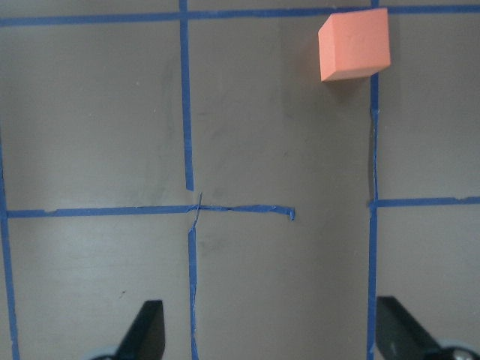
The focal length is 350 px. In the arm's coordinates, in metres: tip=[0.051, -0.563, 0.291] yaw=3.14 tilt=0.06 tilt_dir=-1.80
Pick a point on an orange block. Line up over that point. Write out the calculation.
Orange block: pixel (354, 44)
Going straight down, the gripper lands at: (249, 216)
Error right in the image ≈ 0.115 m
Error up in the image ≈ 0.192 m
Image right, in the arm's axes = (cos(yaw), sin(yaw)) = (cos(3.14), sin(3.14)) = (-1.000, 0.002)
Image up, in the arm's axes = (-sin(yaw), cos(yaw)) = (-0.002, -1.000)
Move = error right × image right + error up × image up = 0.115 × (-1.000, 0.002) + 0.192 × (-0.002, -1.000) = (-0.115, -0.192) m
Goal = tip + move = (0.051, -0.563) + (-0.115, -0.192) = (-0.064, -0.755) m
Length of the move = √((-0.115)² + (-0.192)²) = 0.224 m
Already lined up (within 0.02 m)? 0.224 ≥ 0.02, so no
